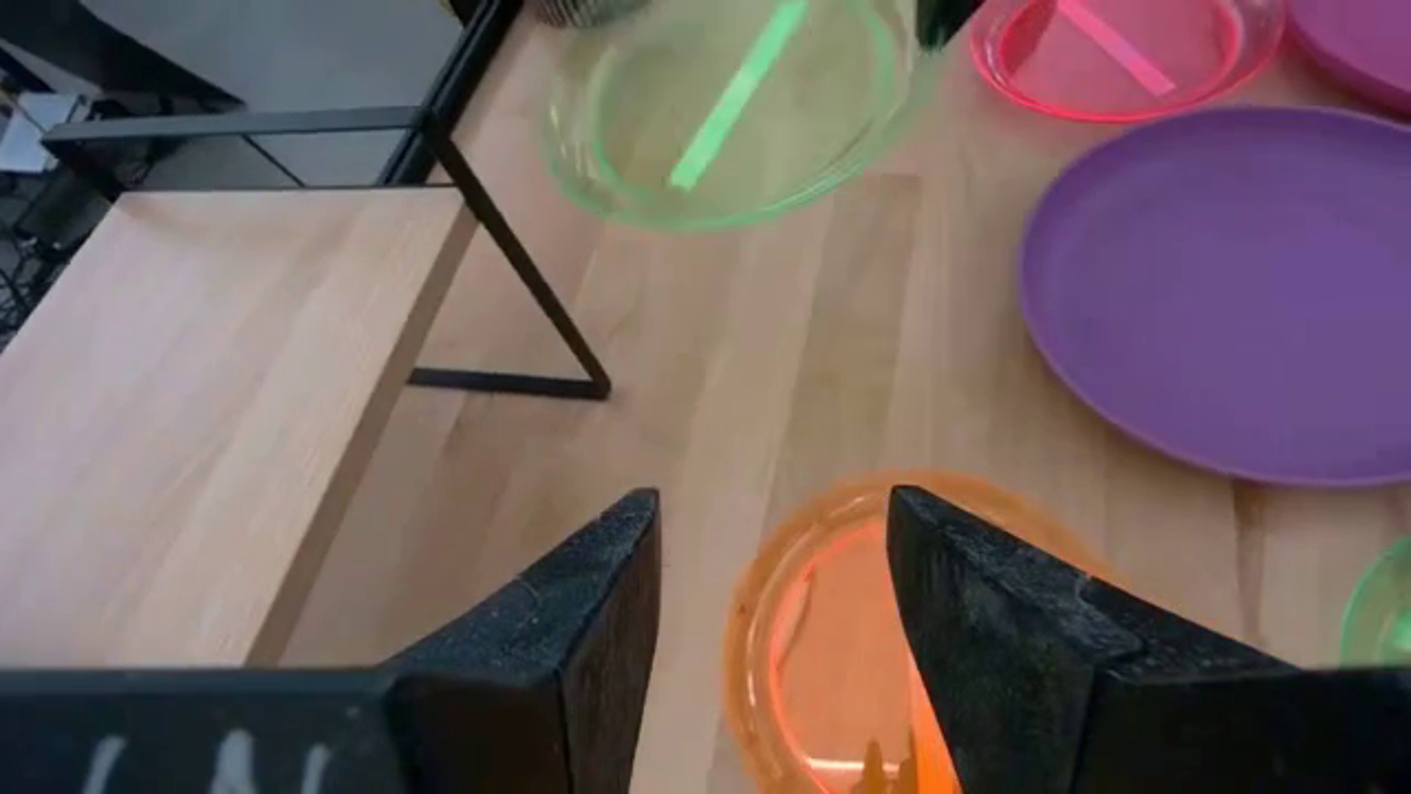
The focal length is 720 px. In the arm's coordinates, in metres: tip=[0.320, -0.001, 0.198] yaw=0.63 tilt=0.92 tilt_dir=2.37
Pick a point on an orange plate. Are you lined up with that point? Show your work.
Orange plate: pixel (830, 717)
Where the gripper would land if lowered vertically: (852, 720)
Gap right in the picture ≈ -0.009 m
Gap up in the picture ≈ 0.001 m
Picture right, in the arm's axes = (cos(yaw), sin(yaw)) = (cos(0.63), sin(0.63)) = (0.808, 0.589)
Picture up, in the arm's axes = (-sin(yaw), cos(yaw)) = (-0.589, 0.808)
Move = gap right · picture right + gap up · picture up = -0.009 · (0.808, 0.589) + 0.001 · (-0.589, 0.808) = (-0.008, -0.004) m
Target = tip + move = (0.320, -0.001) + (-0.008, -0.004) = (0.312, -0.005) m
Length of the move = √((-0.008)² + (-0.004)²) = 0.009 m
Lined up (within 0.02 m)? 0.009 < 0.02, so yes
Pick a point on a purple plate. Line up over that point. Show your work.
Purple plate: pixel (1218, 263)
Where the gripper would land if lowered vertically: (852, 720)
Gap right in the picture ≈ 0.191 m
Gap up in the picture ≈ 0.187 m
Picture right, in the arm's axes = (cos(yaw), sin(yaw)) = (cos(0.63), sin(0.63)) = (0.808, 0.589)
Picture up, in the arm's axes = (-sin(yaw), cos(yaw)) = (-0.589, 0.808)
Move = gap right · picture right + gap up · picture up = 0.191 · (0.808, 0.589) + 0.187 · (-0.589, 0.808) = (0.044, 0.264) m
Target = tip + move = (0.320, -0.001) + (0.044, 0.264) = (0.364, 0.263) m
Length of the move = √(0.044² + 0.264²) = 0.268 m
Lined up before the move (within 0.02 m)? 0.268 ≥ 0.02, so no
